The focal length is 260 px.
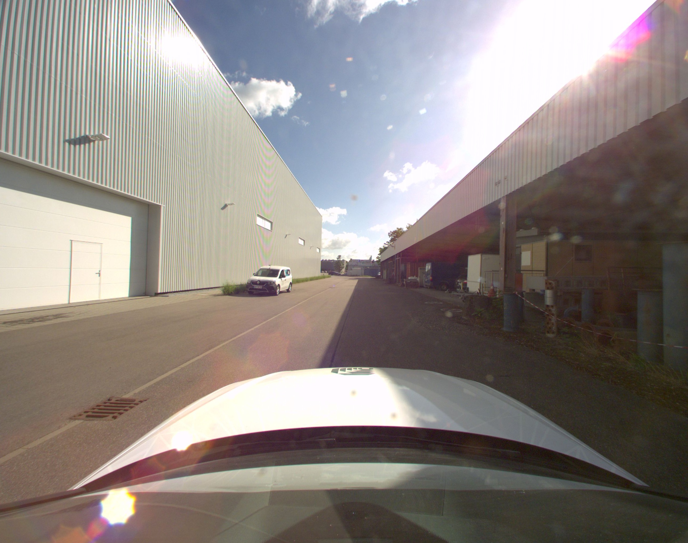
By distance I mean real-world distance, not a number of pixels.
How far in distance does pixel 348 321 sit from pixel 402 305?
4.63 meters

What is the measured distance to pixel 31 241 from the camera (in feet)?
26.9

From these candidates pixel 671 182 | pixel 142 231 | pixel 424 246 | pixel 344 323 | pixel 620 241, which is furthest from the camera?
pixel 424 246

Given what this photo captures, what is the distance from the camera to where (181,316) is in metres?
8.26

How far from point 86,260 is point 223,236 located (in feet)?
28.6

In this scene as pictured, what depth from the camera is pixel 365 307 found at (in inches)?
442

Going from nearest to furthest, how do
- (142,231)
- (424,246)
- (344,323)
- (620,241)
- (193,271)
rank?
(344,323) < (620,241) < (142,231) < (193,271) < (424,246)

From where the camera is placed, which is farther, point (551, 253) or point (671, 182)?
point (671, 182)

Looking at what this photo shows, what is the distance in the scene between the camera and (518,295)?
634 centimetres

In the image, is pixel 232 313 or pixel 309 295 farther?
pixel 309 295

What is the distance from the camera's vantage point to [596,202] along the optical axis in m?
12.4

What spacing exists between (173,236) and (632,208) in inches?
904

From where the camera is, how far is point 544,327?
20.0 ft

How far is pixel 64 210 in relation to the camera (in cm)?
907

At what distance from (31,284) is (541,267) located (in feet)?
56.1

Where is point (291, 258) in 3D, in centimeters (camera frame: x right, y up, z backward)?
(-801, 155, -3608)

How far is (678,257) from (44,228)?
2127 centimetres

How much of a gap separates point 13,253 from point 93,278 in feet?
8.08

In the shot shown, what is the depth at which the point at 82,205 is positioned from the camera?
9.65 meters

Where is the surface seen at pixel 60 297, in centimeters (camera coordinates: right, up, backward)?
(-1011, -95, -901)

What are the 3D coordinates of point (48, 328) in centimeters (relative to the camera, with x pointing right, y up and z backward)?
(-707, -136, -606)

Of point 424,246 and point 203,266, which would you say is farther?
point 424,246

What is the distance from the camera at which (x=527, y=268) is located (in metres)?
10.1
